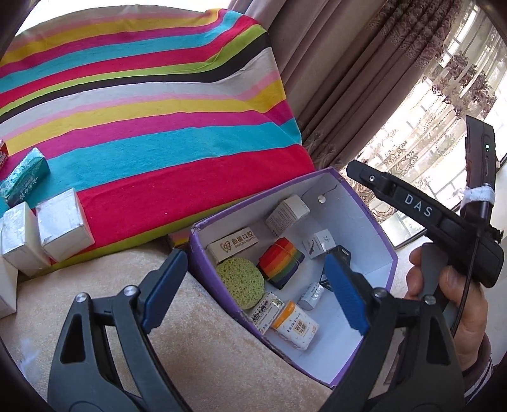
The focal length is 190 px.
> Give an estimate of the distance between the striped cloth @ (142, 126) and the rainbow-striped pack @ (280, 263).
27.9cm
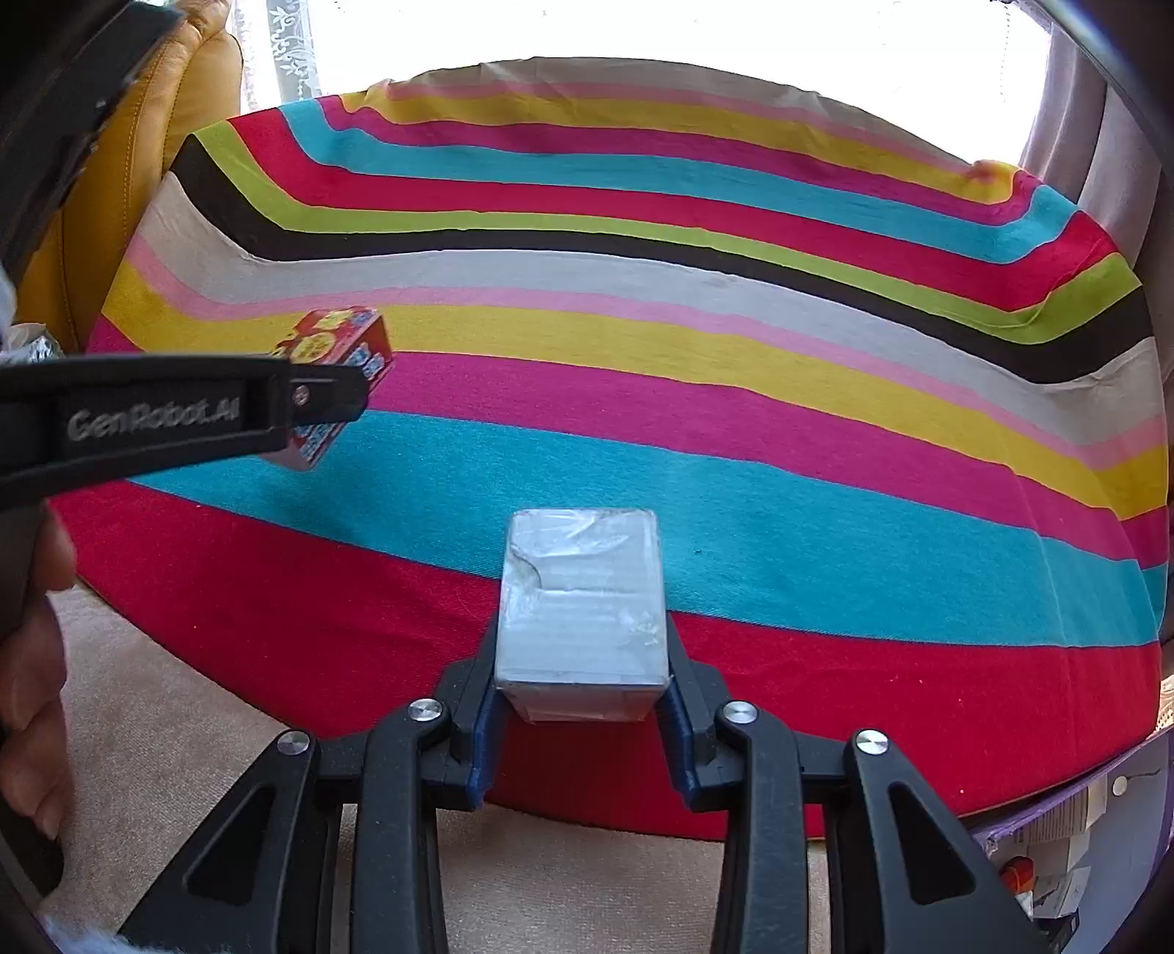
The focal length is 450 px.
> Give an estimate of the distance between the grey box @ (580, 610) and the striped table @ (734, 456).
10.6cm
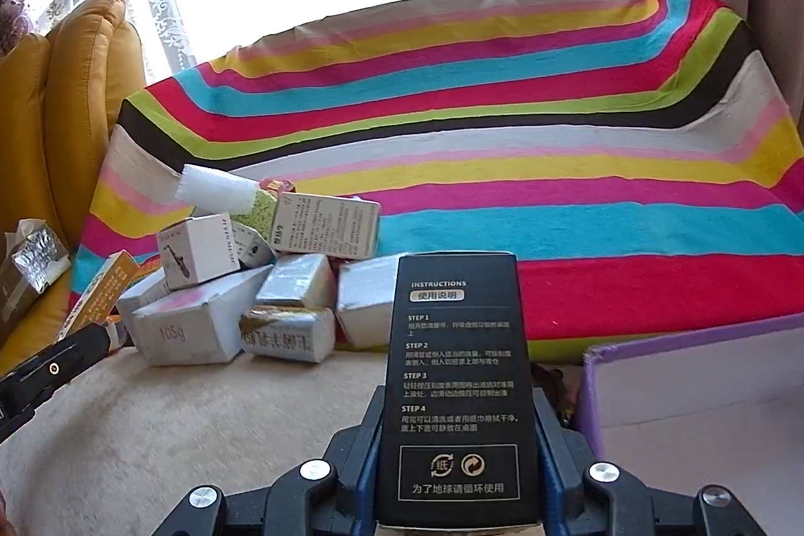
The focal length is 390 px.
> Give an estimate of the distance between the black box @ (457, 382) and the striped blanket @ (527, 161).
30.5cm
